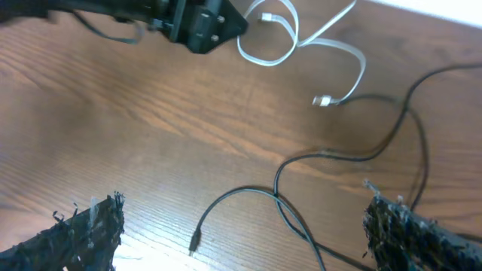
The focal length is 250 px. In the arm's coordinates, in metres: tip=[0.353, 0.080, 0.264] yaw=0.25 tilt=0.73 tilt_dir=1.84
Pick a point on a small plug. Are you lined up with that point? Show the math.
Small plug: at (196, 235)
Spot straight below the gripper: (242, 214)
Offset right in the image ≈ -0.065 m
Offset up in the image ≈ -0.030 m
Image right, in the arm's axes = (cos(yaw), sin(yaw)) = (cos(0.25), sin(0.25)) = (0.969, 0.247)
Image up, in the arm's axes = (-sin(yaw), cos(yaw)) = (-0.247, 0.969)
Move = offset right × image right + offset up × image up = -0.065 × (0.969, 0.247) + (-0.030) × (-0.247, 0.969) = (-0.056, -0.045) m
New position = tip + move = (0.353, 0.080) + (-0.056, -0.045) = (0.297, 0.035) m
Length of the move = √((-0.056)² + (-0.045)²) = 0.072 m
Lined up (within 0.02 m)? 0.072 ≥ 0.02, so no
